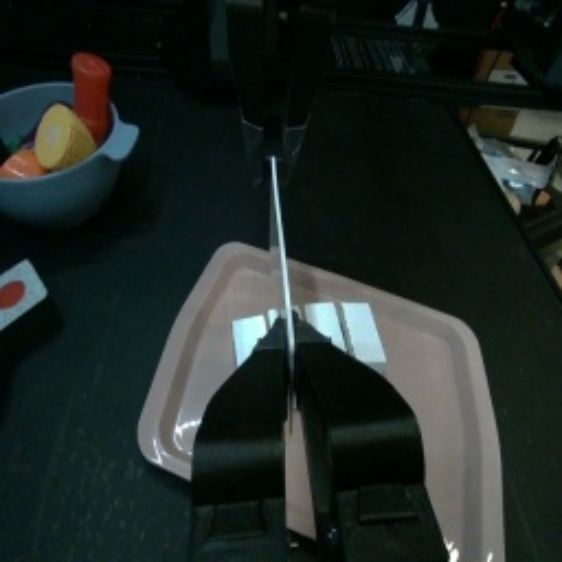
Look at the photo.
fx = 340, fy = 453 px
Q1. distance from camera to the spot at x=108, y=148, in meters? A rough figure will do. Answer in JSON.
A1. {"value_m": 0.30}

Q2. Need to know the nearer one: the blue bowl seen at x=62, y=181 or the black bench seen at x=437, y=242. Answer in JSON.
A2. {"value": "blue bowl"}

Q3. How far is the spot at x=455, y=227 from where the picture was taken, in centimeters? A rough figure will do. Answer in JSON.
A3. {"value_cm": 36}

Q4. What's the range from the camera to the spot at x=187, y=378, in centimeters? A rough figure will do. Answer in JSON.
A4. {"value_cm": 24}

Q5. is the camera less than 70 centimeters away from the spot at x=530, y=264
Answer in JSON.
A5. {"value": true}

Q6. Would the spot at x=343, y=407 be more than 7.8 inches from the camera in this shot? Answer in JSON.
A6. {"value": false}

